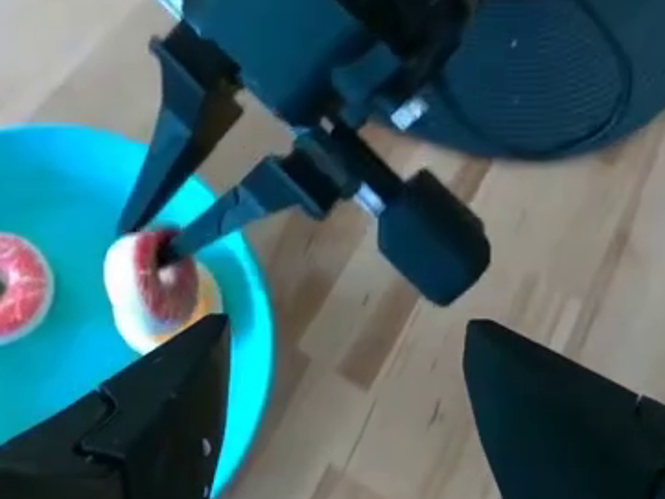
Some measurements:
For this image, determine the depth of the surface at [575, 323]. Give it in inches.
about 14.6 in
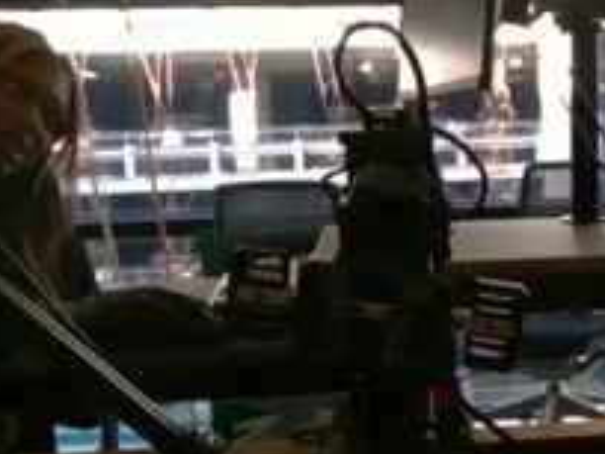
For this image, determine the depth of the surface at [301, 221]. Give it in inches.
about 128.3 in
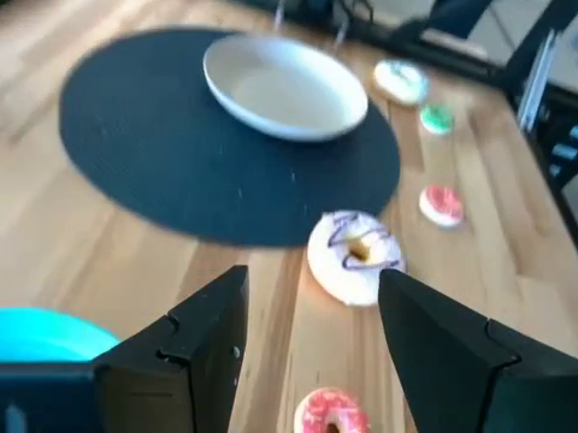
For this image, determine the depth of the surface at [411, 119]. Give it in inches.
about 23.1 in
